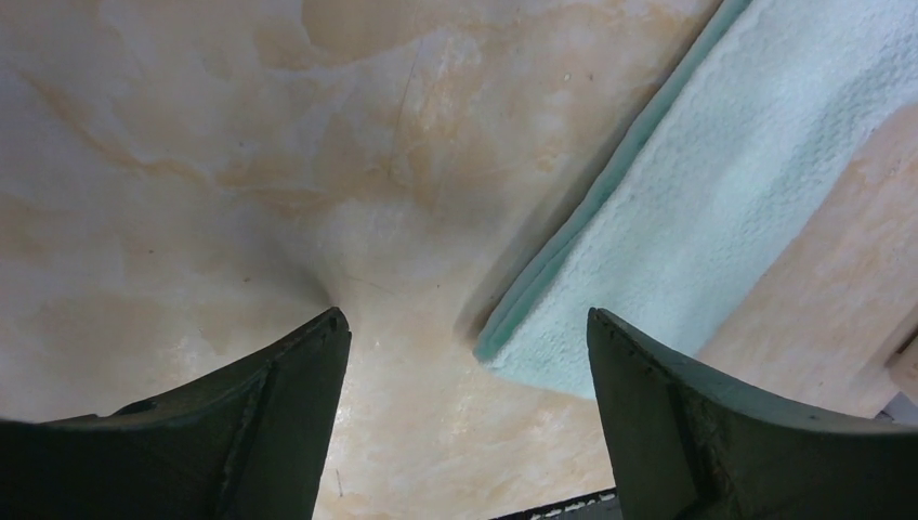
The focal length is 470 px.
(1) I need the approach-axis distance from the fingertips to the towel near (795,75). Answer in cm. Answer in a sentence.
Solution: Along where the gripper points, the separation between its tips and the towel near (795,75) is 8.9 cm.
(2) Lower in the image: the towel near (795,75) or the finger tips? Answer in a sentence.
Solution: The finger tips are lower in the image.
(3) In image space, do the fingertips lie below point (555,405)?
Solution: No.
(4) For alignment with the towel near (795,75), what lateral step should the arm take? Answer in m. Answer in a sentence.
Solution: The side offset from the fingertips to the towel near (795,75) works out to 0.127 m right.
